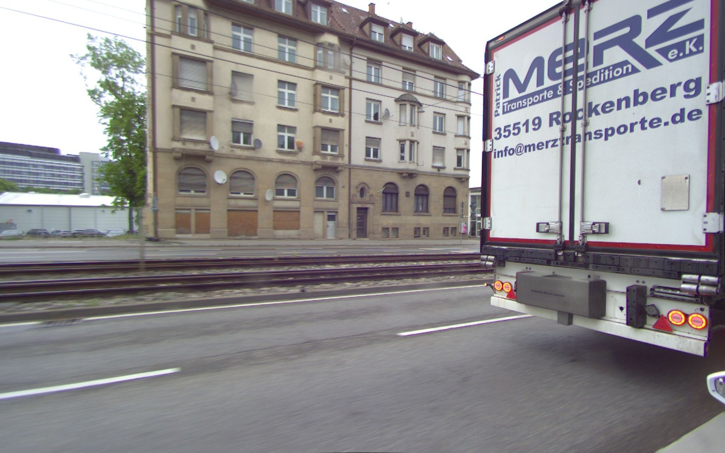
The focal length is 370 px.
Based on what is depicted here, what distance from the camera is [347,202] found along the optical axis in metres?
31.4

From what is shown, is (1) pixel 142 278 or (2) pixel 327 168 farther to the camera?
(2) pixel 327 168

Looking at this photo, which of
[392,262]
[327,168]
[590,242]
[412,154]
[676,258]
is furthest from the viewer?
[412,154]

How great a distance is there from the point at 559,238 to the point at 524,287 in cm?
65

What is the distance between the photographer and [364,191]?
32.2 m

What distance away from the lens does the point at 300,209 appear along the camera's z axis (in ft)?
95.9

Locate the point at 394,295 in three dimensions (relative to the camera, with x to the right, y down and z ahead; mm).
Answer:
(613, 1349, 7942)

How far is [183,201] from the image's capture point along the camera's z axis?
24990 millimetres

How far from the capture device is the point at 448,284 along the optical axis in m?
9.74

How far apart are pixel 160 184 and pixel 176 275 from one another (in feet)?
59.7

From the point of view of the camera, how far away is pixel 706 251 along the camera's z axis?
115 inches

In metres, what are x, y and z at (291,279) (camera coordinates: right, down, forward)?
(-1.81, 1.19, 9.13)

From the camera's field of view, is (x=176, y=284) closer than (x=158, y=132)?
Yes

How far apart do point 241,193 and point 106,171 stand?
18988 mm

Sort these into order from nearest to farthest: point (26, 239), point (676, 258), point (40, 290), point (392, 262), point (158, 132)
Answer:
point (676, 258) < point (40, 290) < point (392, 262) < point (26, 239) < point (158, 132)

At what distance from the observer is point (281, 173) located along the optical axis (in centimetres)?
2862

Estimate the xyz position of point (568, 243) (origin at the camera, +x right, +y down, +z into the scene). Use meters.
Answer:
(1.84, 0.12, 3.35)

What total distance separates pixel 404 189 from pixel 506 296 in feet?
101

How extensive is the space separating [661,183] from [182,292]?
7.41 m

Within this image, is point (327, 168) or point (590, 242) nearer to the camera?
point (590, 242)

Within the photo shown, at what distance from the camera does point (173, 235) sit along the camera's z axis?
24623 mm

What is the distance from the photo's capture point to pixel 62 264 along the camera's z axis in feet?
33.0

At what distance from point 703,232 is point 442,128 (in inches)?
108
